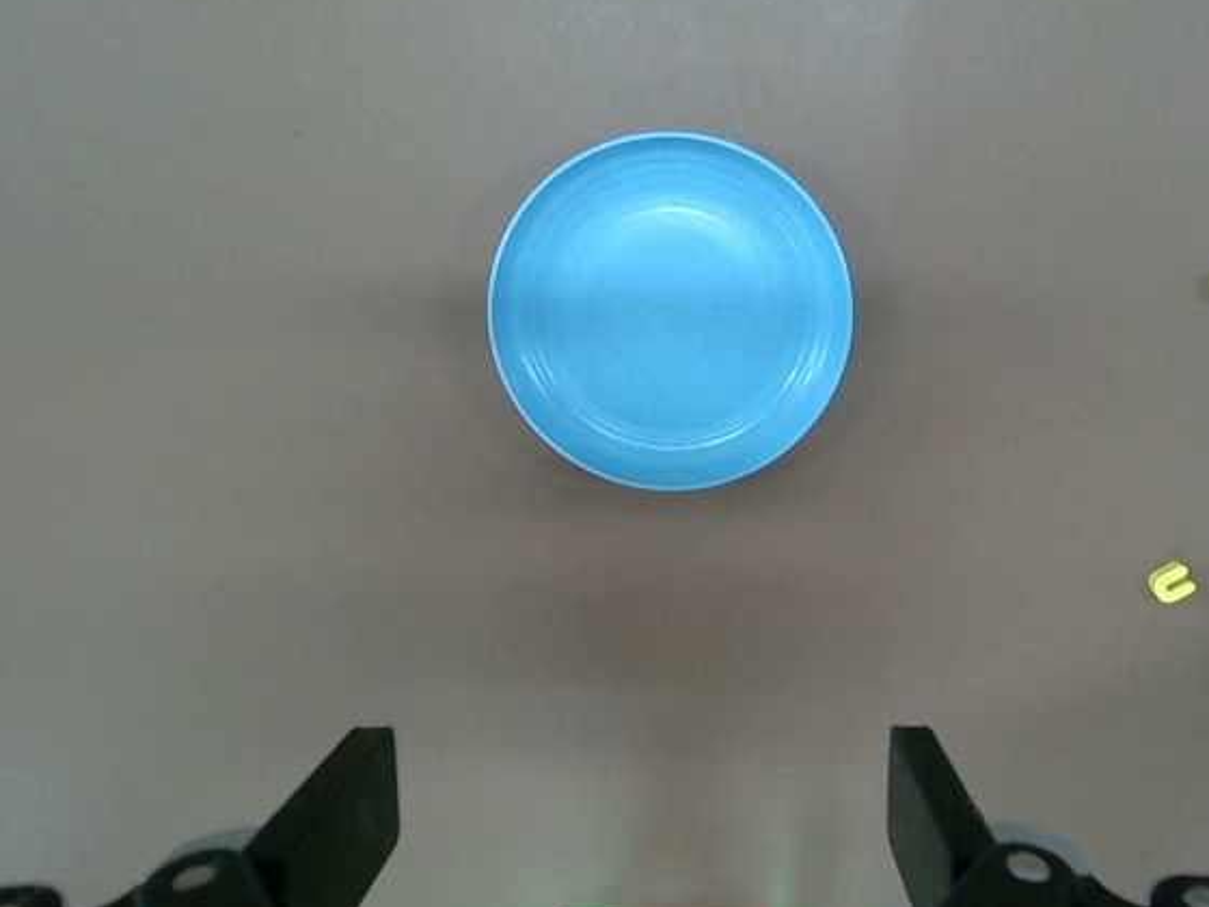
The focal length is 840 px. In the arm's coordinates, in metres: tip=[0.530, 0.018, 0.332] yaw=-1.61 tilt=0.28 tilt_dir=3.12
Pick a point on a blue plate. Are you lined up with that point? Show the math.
Blue plate: pixel (674, 305)
Spot straight below the gripper: (674, 327)
Error right in the image ≈ 0.001 m
Error up in the image ≈ 0.012 m
Image right, in the arm's axes = (cos(yaw), sin(yaw)) = (cos(-1.61), sin(-1.61)) = (-0.039, -0.999)
Image up, in the arm's axes = (-sin(yaw), cos(yaw)) = (0.999, -0.039)
Move = error right * image right + error up * image up = 0.001 * (-0.039, -0.999) + 0.012 * (0.999, -0.039) = (0.012, -0.001) m
Target = tip + move = (0.530, 0.018) + (0.012, -0.001) = (0.542, 0.017) m
Length of the move = sqrt(0.012^2 + (-0.001)^2) = 0.012 m
Lined up (within 0.02 m)? 0.012 < 0.02, so yes
